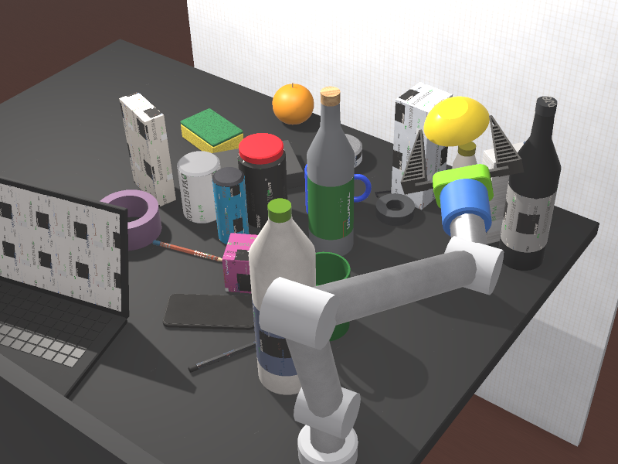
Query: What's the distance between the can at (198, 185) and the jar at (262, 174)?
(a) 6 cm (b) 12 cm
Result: (b)
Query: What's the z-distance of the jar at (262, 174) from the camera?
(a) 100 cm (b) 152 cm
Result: (b)
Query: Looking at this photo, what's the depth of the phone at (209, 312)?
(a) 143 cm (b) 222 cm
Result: (a)
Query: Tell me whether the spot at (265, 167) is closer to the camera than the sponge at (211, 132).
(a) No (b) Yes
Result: (b)
